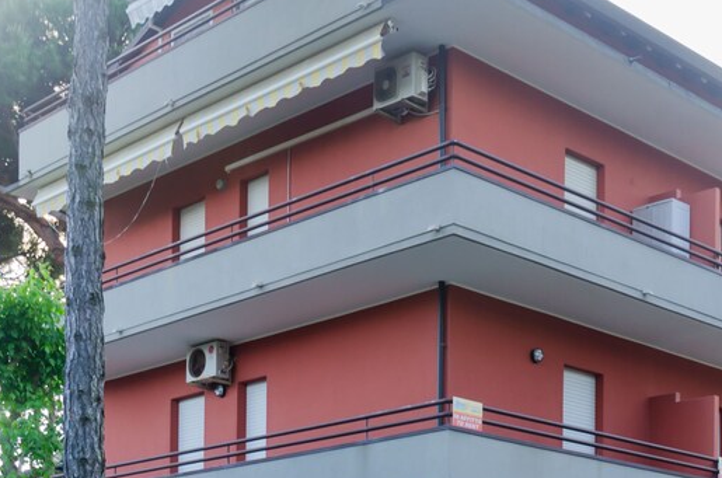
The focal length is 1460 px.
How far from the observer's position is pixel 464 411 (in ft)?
64.0

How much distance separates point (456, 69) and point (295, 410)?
6.01 metres

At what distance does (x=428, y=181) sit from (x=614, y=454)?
6.67 metres

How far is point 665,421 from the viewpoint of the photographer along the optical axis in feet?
80.3

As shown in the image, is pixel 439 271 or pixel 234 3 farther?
pixel 234 3

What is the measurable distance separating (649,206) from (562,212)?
14.3 feet

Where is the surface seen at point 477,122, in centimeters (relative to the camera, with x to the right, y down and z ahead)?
(175, -175, 2206)

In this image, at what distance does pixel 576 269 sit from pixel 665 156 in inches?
216

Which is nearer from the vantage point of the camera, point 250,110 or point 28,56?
point 250,110

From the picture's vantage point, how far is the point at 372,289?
21.9 metres

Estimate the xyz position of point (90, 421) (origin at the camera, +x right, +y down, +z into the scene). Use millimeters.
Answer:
(-2775, 1882, 15255)

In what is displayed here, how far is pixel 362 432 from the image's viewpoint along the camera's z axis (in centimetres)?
2138

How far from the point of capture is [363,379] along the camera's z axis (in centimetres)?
2225

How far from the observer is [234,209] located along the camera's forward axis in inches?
1012

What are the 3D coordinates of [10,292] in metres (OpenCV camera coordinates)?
(-4.82, 0.75, 20.69)

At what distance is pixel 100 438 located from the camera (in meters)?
15.4

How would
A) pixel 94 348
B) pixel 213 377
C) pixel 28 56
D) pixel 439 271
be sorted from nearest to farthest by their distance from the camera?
pixel 94 348 < pixel 439 271 < pixel 213 377 < pixel 28 56

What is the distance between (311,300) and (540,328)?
3.59m

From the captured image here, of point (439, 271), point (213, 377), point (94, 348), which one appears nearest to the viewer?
point (94, 348)

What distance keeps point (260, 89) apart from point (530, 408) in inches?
254

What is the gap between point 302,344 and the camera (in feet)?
77.6

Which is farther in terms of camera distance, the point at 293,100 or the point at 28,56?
the point at 28,56

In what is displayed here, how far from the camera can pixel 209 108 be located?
23870mm
